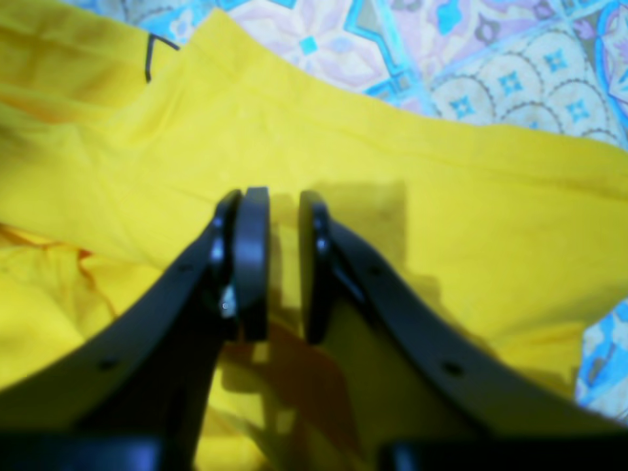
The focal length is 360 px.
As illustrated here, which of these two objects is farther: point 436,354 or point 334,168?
point 334,168

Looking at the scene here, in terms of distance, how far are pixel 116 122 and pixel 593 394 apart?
0.273 meters

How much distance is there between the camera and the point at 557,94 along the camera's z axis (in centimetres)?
20.4

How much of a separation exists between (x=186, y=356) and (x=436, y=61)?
7.37 inches

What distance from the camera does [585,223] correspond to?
170mm

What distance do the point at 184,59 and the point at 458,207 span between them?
137 millimetres

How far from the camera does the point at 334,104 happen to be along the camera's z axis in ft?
0.552

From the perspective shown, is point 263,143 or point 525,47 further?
point 525,47

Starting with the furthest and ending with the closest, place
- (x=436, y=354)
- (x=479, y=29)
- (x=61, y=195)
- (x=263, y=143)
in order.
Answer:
(x=479, y=29), (x=263, y=143), (x=61, y=195), (x=436, y=354)

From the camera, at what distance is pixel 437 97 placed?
7.48 inches

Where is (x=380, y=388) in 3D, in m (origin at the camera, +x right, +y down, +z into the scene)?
(0.013, 0.030, 0.072)

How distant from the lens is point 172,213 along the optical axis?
140 mm

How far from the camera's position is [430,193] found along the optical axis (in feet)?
0.536

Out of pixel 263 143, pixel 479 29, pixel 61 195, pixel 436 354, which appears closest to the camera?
pixel 436 354

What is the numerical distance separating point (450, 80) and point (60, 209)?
0.193m

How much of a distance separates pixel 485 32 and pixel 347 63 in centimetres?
7.7

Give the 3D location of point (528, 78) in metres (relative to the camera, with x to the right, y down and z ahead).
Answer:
(0.112, -0.083, 0.200)

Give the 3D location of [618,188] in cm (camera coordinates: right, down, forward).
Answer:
(13.2, -2.0, 16.9)

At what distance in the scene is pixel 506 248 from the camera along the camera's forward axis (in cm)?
16.4

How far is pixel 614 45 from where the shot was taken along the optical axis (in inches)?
8.37

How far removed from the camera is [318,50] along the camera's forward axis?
0.179 meters

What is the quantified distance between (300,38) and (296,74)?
1.01 inches
